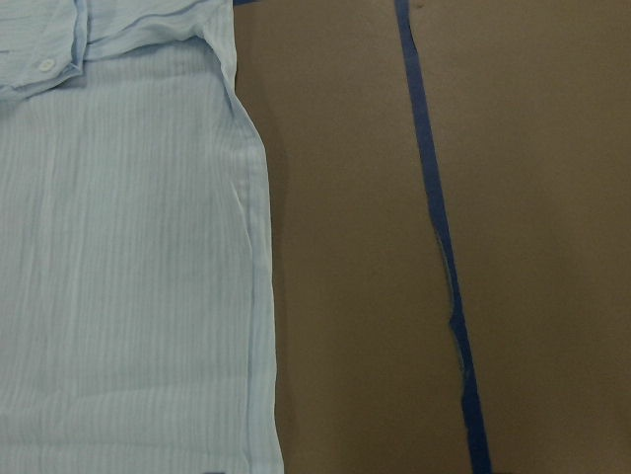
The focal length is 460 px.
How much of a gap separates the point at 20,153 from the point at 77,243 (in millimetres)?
90

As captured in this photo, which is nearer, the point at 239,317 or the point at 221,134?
the point at 239,317

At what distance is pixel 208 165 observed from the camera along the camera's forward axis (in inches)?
12.02

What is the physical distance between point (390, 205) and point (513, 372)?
0.116 metres

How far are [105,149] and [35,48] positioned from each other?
116 mm

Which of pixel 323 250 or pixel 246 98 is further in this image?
pixel 246 98

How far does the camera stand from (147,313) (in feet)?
0.932

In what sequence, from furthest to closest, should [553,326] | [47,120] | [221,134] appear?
[47,120]
[221,134]
[553,326]

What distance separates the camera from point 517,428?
0.238m

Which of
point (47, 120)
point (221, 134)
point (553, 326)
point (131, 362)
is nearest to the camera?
point (553, 326)

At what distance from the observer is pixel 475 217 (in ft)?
0.892

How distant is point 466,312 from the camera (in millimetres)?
258

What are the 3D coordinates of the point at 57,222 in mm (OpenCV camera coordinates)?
(-176, -9, 310)

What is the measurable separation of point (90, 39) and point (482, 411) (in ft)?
1.230

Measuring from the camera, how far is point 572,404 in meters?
0.237

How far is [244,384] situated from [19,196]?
0.210m

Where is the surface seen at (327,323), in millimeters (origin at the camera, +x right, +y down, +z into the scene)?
(7, 52, 268)

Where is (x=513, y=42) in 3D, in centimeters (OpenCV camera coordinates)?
(12.9, -12.7, 30.0)

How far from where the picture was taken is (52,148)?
1.068 ft

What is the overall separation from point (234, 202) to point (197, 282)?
0.056 m

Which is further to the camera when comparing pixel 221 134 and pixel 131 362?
pixel 221 134

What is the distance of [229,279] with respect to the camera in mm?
282

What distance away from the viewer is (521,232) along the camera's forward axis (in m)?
0.266
